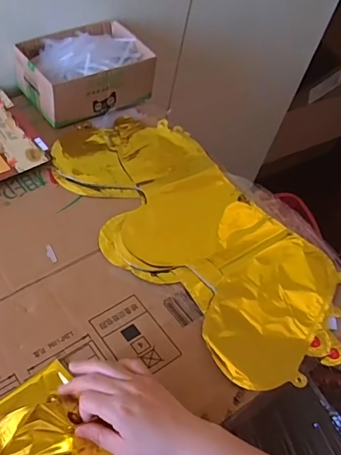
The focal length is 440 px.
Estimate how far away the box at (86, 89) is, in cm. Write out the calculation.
Opposite edges: (21, 90), (153, 52)
Physical span ≈ 21.4 cm
Apparent span = √((153 − 21)² + (90 − 52)²) = 137 px
Depth = focal length × physical span / apparent span = 440 × 21.4 / 137 = 68.7 cm
